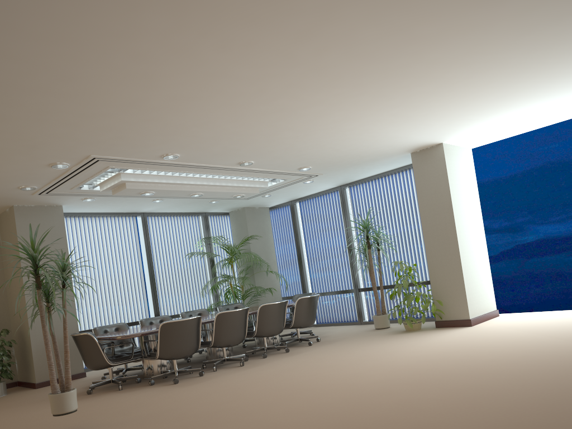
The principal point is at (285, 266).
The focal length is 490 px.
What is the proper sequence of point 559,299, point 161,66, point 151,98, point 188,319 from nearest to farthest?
1. point 161,66
2. point 151,98
3. point 188,319
4. point 559,299

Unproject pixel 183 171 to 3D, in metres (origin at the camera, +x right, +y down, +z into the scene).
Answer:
(-1.56, -1.46, 7.52)

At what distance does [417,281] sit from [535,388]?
5738 millimetres

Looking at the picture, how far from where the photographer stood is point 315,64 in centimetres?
442

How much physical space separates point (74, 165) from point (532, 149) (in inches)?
1233

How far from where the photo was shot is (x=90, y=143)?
18.5 ft

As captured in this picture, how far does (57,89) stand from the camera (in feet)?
13.7

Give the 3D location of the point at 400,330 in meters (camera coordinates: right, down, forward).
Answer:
(2.03, 1.13, 8.70)

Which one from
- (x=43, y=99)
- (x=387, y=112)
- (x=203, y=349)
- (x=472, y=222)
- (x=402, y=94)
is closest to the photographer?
(x=43, y=99)

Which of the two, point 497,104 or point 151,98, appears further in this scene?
point 497,104

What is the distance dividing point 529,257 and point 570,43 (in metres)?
29.5

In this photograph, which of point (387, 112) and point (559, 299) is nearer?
point (387, 112)

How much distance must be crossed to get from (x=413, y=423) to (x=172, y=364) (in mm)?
4804

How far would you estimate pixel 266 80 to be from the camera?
15.1 feet

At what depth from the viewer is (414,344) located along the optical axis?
7010 mm

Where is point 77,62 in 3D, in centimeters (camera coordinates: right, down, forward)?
(-160, -157, 378)

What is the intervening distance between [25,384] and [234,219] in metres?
5.74

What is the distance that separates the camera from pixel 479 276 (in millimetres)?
8448

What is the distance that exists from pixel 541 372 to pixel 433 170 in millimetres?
4558

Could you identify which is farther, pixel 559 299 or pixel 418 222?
pixel 559 299

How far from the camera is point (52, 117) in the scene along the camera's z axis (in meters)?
4.76

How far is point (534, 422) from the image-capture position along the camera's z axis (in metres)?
3.24

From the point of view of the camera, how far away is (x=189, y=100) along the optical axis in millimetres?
4834
